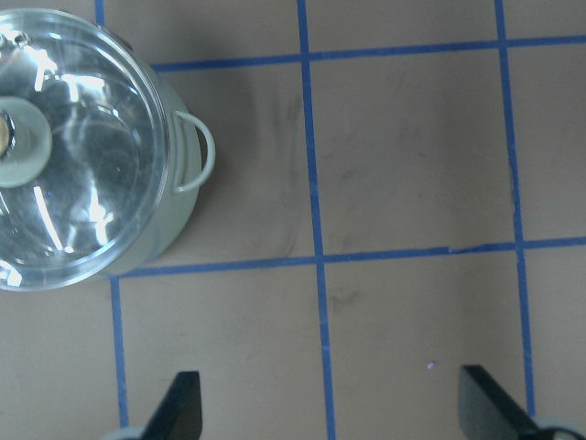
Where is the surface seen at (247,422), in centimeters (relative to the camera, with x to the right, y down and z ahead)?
(-6.0, 24.2, 49.9)

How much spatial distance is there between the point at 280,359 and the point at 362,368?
0.097 meters

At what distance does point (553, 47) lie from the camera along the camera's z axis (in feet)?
1.631

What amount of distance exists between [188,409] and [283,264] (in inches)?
14.62

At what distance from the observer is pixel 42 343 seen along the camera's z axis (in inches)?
19.67

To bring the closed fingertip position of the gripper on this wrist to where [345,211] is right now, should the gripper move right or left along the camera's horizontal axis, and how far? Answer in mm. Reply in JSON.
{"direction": "right", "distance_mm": 45}

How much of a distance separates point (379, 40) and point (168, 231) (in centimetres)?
32.4

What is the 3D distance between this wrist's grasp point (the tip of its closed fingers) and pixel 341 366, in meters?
0.360

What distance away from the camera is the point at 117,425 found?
19.66 inches

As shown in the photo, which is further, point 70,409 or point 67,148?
point 70,409

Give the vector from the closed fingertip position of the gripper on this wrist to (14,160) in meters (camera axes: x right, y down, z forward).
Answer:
(-0.228, -0.103, 0.162)

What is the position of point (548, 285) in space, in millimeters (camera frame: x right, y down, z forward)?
(294, 81, 498)

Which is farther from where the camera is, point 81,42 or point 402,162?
point 402,162

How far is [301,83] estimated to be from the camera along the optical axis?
0.498 metres

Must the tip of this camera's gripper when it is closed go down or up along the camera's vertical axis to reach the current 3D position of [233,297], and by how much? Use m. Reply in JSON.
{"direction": "down", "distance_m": 0.034}

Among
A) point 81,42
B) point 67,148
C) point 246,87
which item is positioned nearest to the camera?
point 81,42

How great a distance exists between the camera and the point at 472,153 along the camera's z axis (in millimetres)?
498

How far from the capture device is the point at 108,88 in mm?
426

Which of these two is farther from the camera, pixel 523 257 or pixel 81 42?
pixel 523 257

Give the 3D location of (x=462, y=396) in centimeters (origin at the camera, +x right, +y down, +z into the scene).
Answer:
(5.5, 6.0, 14.1)

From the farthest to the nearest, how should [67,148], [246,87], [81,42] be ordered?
[246,87] > [67,148] > [81,42]

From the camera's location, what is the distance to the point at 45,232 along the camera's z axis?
432 millimetres

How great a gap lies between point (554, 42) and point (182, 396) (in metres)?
0.565

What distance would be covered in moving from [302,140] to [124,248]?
23.7cm

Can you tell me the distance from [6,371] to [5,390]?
0.073 feet

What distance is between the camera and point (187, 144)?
399mm

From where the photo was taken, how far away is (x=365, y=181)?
0.499 metres
